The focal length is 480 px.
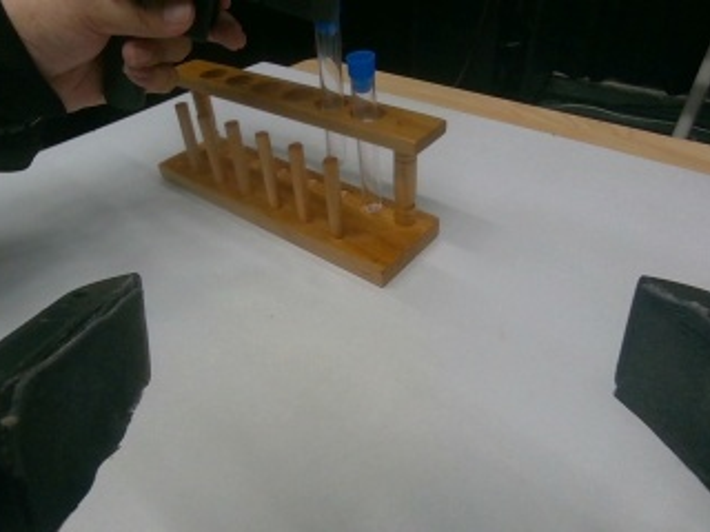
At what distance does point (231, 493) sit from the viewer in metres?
0.209

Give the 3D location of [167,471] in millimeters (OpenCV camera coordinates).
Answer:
(-86, 94, 217)

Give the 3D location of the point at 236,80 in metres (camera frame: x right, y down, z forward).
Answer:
(-0.091, -0.142, 0.363)

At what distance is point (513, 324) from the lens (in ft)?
0.909

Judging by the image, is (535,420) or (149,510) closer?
(149,510)

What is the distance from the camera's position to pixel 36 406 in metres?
0.057

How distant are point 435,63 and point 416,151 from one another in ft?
4.758

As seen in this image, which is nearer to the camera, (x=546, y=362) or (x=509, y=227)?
(x=546, y=362)

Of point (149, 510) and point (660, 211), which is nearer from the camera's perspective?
point (149, 510)

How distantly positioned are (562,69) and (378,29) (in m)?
0.959

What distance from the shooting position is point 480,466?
0.215 meters

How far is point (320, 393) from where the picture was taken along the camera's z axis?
0.247m

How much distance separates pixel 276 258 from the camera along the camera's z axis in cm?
33.1

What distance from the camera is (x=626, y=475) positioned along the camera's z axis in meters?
0.210

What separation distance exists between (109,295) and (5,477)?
28 millimetres

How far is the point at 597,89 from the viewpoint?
201.1cm

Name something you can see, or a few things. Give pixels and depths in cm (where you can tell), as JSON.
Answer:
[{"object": "held tube", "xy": [329, 67], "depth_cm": 29.2}, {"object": "rack", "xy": [307, 189]}]

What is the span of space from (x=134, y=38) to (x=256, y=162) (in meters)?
0.152
